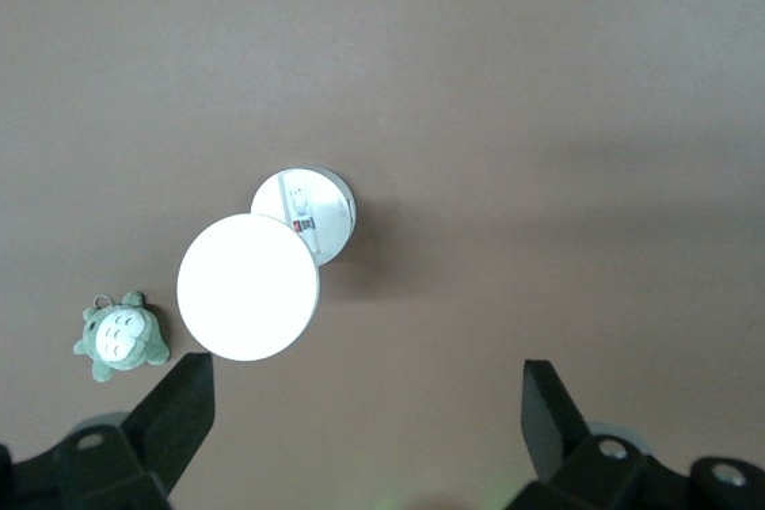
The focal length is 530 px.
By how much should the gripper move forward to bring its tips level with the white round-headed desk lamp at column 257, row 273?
0.259 m
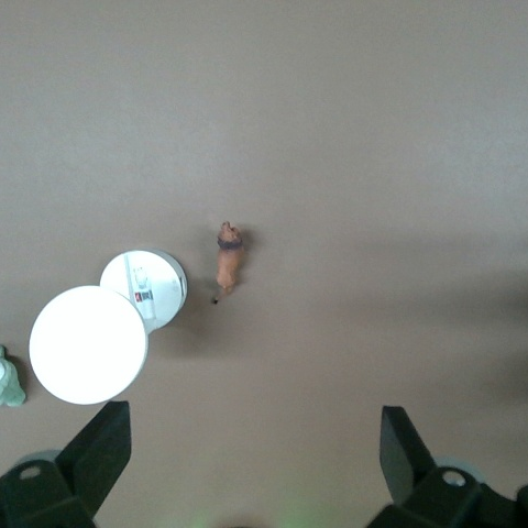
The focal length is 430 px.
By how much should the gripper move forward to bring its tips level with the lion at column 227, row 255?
0.412 m
